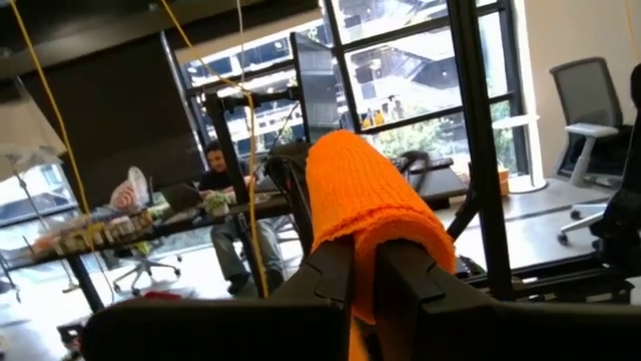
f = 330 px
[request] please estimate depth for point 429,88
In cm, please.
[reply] 322.4 centimetres
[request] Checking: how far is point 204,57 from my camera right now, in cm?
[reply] 319.9 centimetres
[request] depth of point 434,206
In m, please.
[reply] 0.960 metres
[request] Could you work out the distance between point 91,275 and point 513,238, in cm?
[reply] 350.8 centimetres
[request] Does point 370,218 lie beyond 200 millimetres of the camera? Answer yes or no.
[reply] No
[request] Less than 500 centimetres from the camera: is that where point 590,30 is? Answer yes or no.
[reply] Yes
